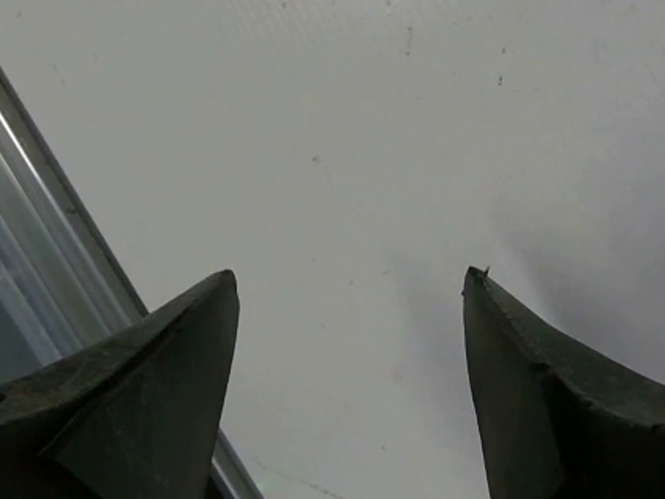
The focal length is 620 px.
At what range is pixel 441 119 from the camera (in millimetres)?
218

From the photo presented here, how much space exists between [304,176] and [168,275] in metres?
0.102

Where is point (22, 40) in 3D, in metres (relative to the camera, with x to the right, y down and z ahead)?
(-0.148, -0.100, 0.297)

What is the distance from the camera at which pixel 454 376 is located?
10.20 inches

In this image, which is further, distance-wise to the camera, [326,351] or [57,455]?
[326,351]

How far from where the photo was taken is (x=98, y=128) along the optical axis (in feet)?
0.975

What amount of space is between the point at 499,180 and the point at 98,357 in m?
0.158

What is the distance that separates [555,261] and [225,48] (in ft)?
0.500

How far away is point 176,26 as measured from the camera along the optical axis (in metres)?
0.254

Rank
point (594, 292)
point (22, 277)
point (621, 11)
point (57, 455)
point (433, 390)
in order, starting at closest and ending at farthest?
point (57, 455)
point (621, 11)
point (594, 292)
point (433, 390)
point (22, 277)

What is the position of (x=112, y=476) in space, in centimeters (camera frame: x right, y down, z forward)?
(-2.8, 2.9, 8.3)

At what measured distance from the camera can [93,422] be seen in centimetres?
7.7

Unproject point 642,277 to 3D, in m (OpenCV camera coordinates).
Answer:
(0.106, 0.010, 0.206)

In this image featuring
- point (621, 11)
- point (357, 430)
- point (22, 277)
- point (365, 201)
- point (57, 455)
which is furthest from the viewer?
point (22, 277)

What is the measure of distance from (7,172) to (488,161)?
10.25 inches

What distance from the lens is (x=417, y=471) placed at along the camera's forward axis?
0.951ft

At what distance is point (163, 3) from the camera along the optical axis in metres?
0.252

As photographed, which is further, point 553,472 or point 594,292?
point 594,292

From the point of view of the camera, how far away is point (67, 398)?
79mm

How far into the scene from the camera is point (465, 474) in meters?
0.277

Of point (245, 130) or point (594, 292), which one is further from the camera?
point (245, 130)

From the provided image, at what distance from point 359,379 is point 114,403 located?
20.9cm

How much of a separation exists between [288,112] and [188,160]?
5.9 cm
